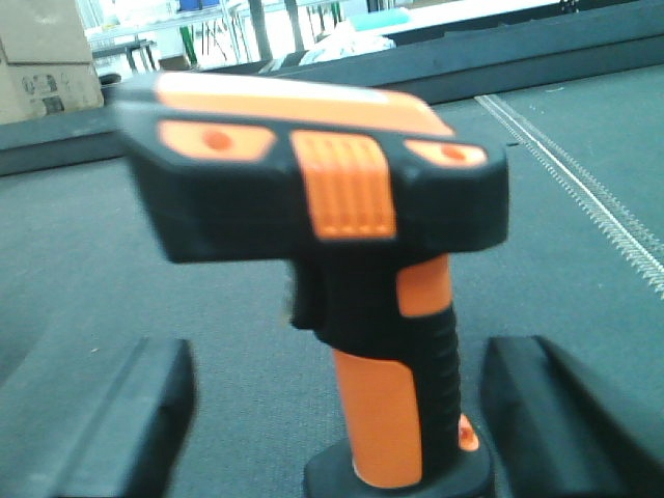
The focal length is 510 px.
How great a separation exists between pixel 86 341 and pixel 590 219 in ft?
1.248

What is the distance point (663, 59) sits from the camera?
696 mm

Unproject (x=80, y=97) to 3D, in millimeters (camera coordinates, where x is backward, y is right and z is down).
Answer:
(-934, -455, -248)

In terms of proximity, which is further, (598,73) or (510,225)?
(598,73)

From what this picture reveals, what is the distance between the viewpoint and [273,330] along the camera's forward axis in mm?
339

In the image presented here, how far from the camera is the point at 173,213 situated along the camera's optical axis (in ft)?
0.372

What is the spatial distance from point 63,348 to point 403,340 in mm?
301

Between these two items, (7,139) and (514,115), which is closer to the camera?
(514,115)

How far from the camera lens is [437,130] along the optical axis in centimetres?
13.5

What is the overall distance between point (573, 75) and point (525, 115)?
156 millimetres

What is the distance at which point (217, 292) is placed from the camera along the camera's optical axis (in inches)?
15.56

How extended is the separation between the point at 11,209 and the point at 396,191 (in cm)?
67.8

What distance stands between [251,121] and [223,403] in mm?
243

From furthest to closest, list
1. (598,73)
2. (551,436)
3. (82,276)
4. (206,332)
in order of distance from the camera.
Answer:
(598,73)
(82,276)
(206,332)
(551,436)

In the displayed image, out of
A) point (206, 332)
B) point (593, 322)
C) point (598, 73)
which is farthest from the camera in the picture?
point (598, 73)

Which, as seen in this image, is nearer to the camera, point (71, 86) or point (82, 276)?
point (82, 276)

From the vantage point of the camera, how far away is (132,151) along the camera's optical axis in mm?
111

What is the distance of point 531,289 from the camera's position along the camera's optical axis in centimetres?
32.9

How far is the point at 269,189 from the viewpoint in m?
0.116

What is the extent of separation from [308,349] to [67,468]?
23.8cm

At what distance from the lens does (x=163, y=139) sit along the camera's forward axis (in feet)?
0.364

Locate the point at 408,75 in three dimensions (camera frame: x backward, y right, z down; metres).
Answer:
(-0.715, 0.106, -0.221)

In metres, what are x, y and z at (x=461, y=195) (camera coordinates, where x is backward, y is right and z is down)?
(-0.127, 0.032, -0.009)
